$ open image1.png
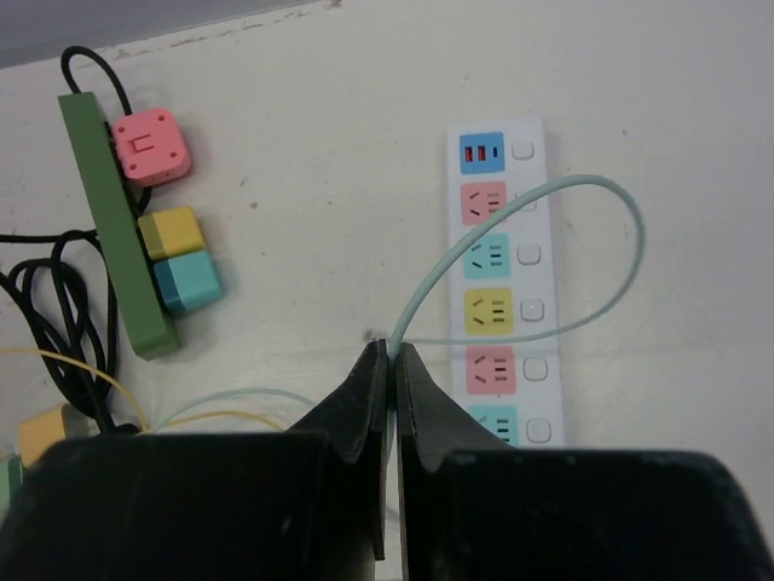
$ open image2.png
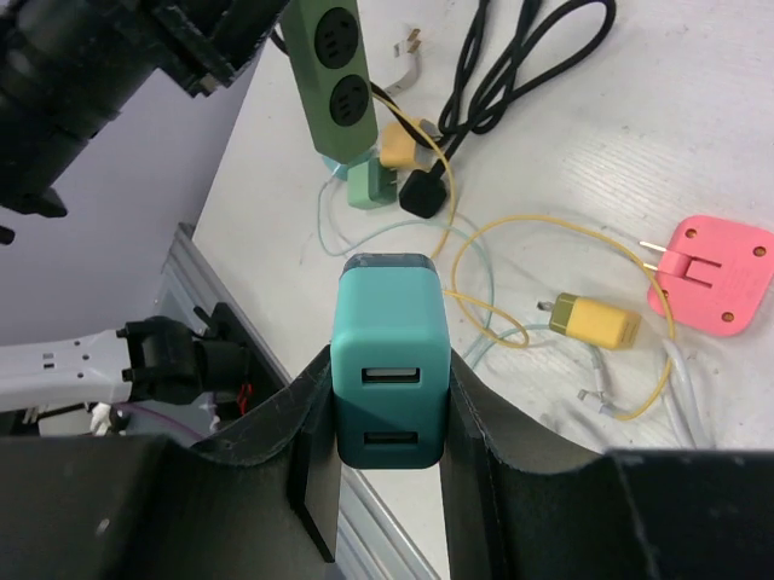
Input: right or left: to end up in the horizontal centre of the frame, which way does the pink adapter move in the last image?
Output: Left
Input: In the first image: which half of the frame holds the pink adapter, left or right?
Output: Left
